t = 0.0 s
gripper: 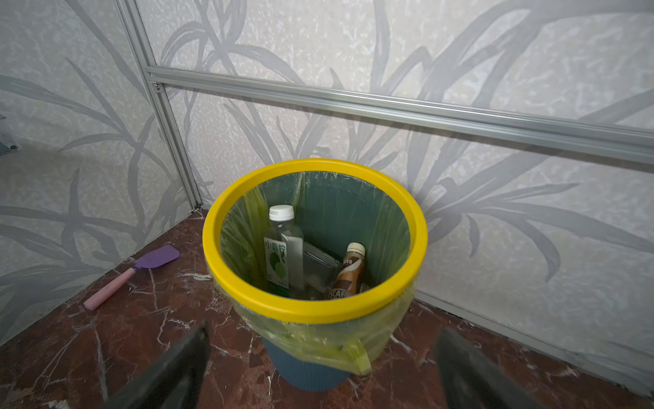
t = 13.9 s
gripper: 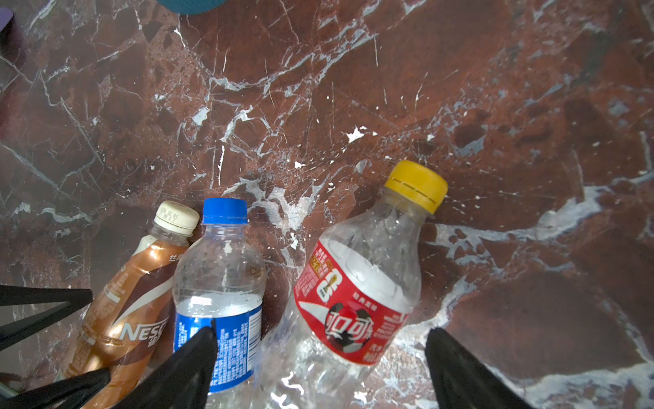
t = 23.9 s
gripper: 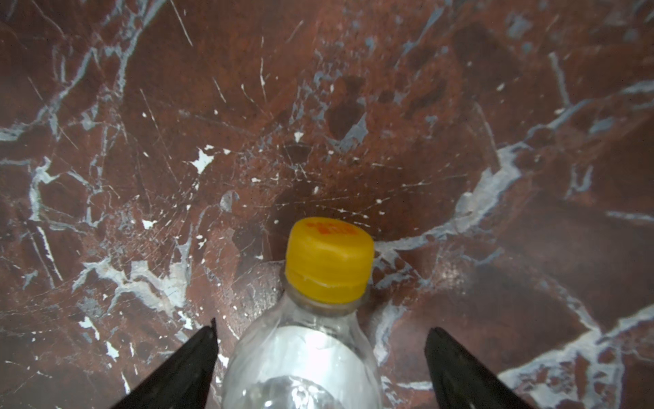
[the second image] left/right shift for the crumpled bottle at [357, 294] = 2.0 cm right
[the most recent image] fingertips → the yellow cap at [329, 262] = 4.4 cm
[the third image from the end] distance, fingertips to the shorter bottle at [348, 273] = 30.4 cm
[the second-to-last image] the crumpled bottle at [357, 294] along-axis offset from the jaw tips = 1.8 cm
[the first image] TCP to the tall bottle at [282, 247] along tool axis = 24.1 cm
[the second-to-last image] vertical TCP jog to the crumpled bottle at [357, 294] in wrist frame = 0.4 cm up
